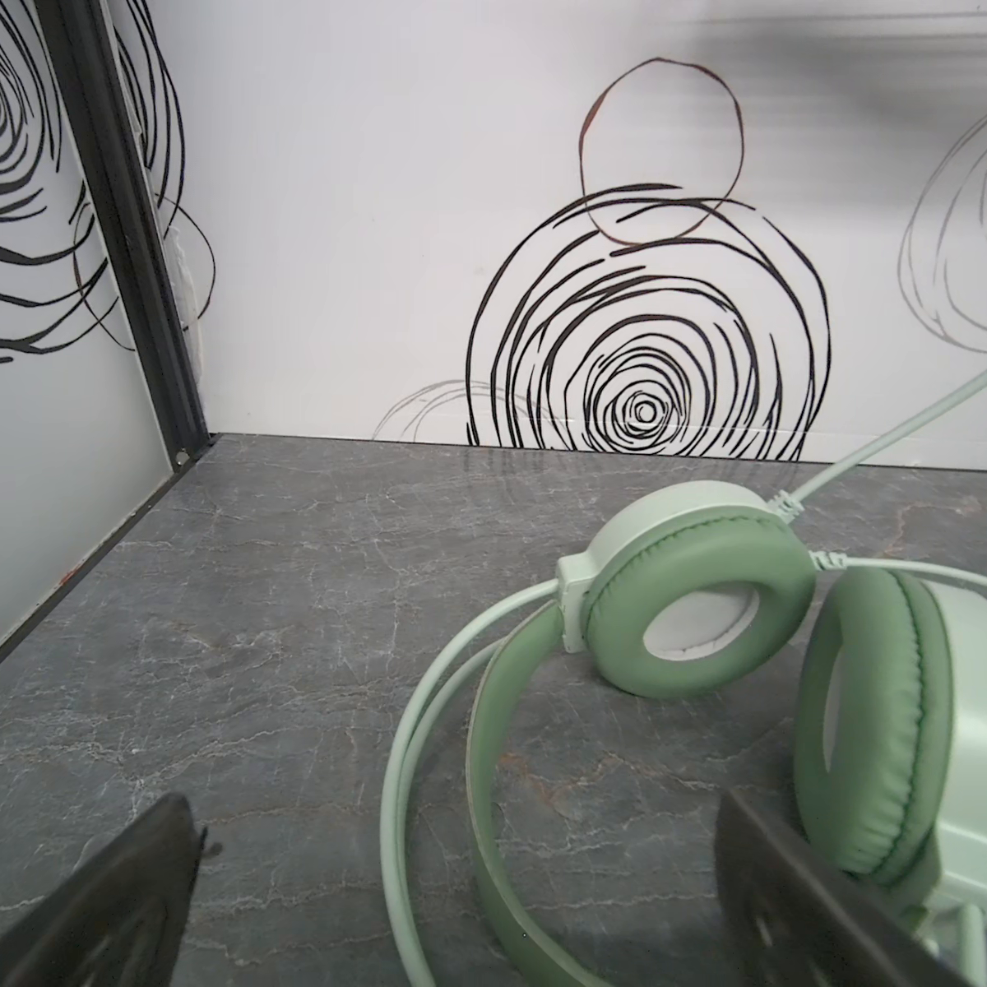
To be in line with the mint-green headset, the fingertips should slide 14.0 centimetres to the right.
